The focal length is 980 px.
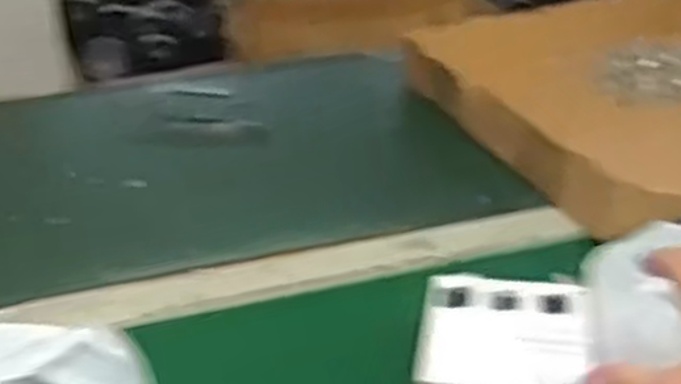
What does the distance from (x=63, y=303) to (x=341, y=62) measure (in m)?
0.574

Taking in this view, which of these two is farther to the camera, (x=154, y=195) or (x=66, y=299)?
(x=154, y=195)

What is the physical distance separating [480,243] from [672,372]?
38.4cm

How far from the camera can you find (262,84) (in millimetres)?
1139

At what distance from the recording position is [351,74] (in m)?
1.176

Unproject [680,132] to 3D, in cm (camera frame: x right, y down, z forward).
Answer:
(35.8, -6.3, 103.7)

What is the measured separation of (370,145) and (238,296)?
286 mm

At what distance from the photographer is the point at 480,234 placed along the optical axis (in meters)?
0.817

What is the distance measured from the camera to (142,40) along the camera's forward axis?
8.322 ft

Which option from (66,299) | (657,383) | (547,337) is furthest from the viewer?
(66,299)

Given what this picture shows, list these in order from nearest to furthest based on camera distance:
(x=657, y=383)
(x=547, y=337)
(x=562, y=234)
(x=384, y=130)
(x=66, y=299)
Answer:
(x=657, y=383) < (x=547, y=337) < (x=66, y=299) < (x=562, y=234) < (x=384, y=130)

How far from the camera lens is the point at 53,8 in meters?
2.418

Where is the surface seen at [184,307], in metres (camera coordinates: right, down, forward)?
(-0.118, 0.087, 0.738)

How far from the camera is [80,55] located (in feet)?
8.314

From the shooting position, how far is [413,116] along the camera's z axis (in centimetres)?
107.7

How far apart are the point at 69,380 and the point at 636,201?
459mm

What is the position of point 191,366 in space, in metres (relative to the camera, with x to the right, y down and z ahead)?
(-0.113, 0.131, 0.739)

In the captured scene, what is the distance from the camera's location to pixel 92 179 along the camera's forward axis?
897mm

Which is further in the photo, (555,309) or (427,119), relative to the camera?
(427,119)

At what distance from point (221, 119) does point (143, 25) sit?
5.390ft

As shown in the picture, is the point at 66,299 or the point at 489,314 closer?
the point at 489,314

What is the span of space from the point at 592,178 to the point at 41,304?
0.444m

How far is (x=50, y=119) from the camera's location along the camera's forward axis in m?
1.023
